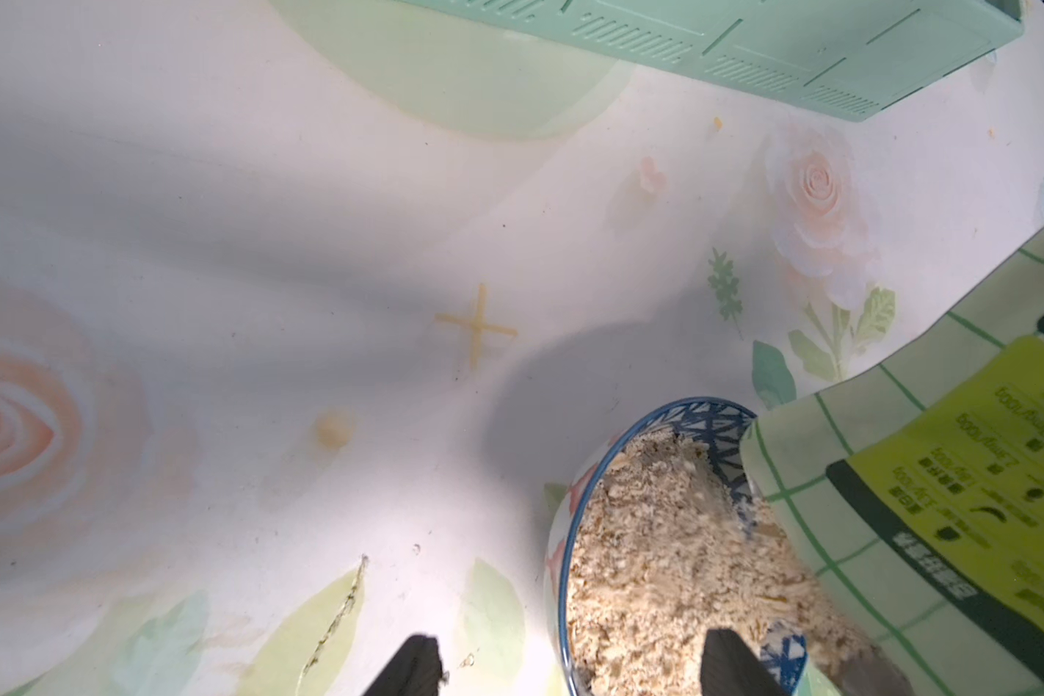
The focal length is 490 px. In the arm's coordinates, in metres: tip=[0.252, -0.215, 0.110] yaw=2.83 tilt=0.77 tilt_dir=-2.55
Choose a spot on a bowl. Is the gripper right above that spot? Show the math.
Bowl: pixel (706, 418)
Where the gripper would land: (431, 535)
Error right in the image ≈ 0.092 m
Error up in the image ≈ 0.038 m
Image right, in the arm's axes = (cos(yaw), sin(yaw)) = (cos(2.83), sin(2.83)) = (-0.952, 0.307)
Image up, in the arm's axes = (-sin(yaw), cos(yaw)) = (-0.307, -0.952)
Move = error right × image right + error up × image up = 0.092 × (-0.952, 0.307) + 0.038 × (-0.307, -0.952) = (-0.099, -0.008) m
Target = tip + move = (0.252, -0.215) + (-0.099, -0.008) = (0.153, -0.223) m
Distance to move = √((-0.099)² + (-0.008)²) = 0.099 m
Lined up (within 0.02 m)? 0.099 ≥ 0.02, so no
